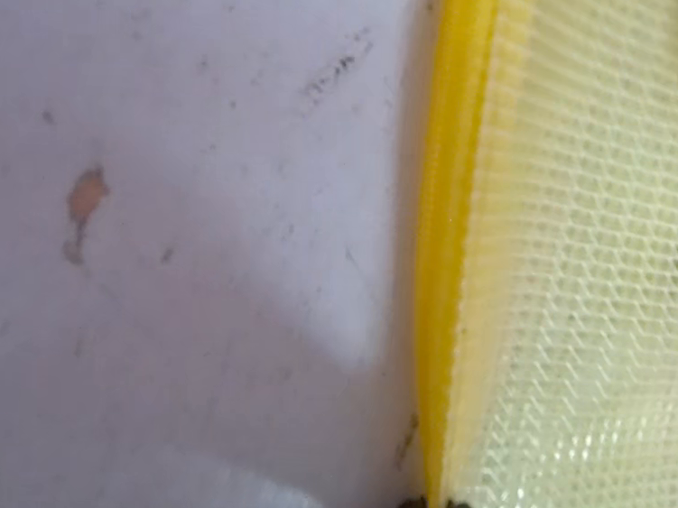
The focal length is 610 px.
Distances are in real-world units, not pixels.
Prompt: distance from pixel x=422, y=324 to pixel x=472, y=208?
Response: 1.9 cm

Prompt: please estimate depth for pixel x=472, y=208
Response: 8.6 cm

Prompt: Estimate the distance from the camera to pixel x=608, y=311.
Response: 9.4 cm

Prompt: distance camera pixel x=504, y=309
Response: 9.2 cm

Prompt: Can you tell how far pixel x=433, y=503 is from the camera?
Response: 9.4 cm

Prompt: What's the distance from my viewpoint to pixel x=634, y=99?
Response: 8.3 cm

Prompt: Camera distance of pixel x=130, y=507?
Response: 8.6 cm

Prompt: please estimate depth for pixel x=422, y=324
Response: 9.3 cm

